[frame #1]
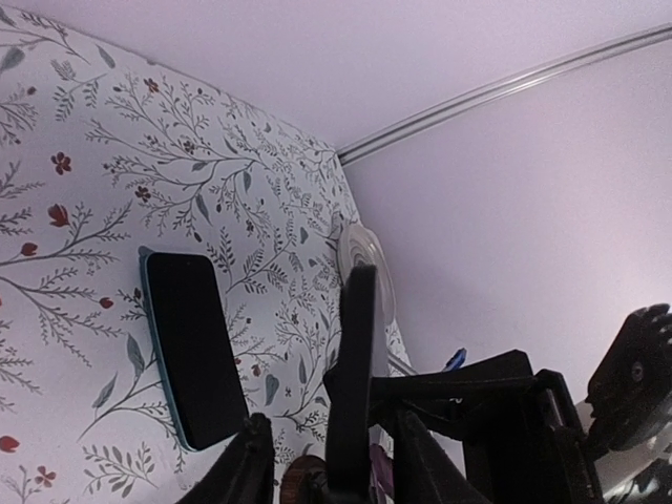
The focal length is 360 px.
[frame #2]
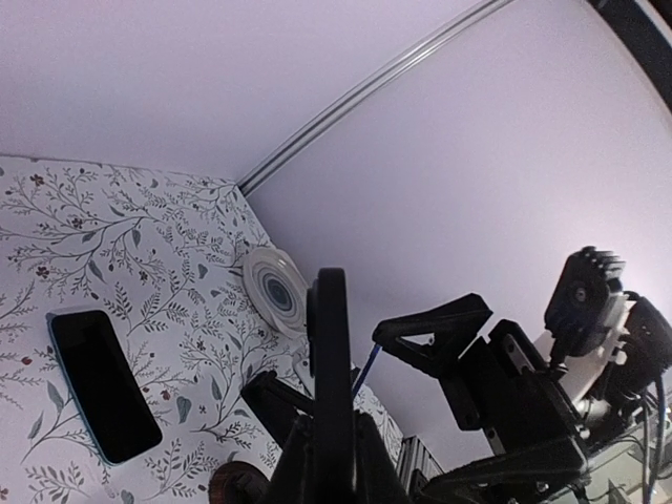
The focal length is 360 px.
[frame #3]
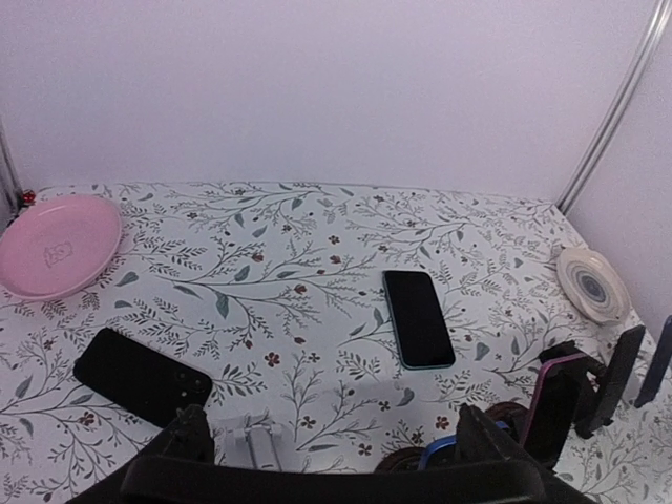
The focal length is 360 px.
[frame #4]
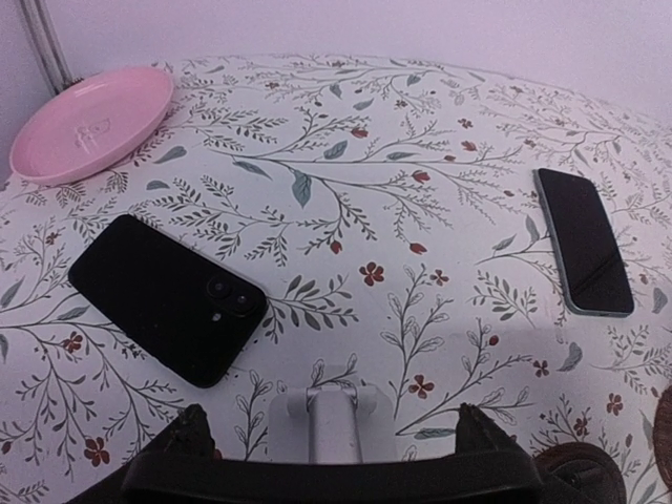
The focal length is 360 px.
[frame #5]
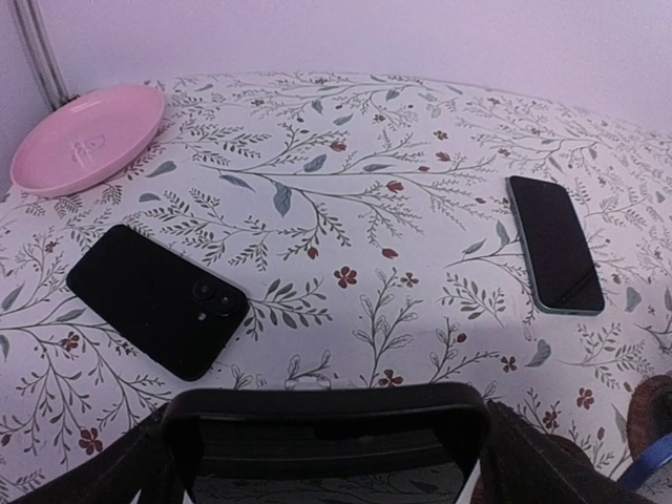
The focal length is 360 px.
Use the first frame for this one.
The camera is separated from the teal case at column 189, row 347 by 23.9 cm.
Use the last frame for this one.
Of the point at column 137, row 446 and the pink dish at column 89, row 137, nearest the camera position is the point at column 137, row 446.
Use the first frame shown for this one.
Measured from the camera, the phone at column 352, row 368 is 8.6 cm away.
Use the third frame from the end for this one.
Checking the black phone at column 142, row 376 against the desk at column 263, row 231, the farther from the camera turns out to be the desk.
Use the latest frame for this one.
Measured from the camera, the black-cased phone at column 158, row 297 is 22.5 cm away.
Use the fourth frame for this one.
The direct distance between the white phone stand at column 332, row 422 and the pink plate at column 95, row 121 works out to 39.0 cm.
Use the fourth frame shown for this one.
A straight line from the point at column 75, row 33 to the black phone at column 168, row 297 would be 45.6 cm long.
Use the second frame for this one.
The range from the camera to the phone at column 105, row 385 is 26.7 cm.
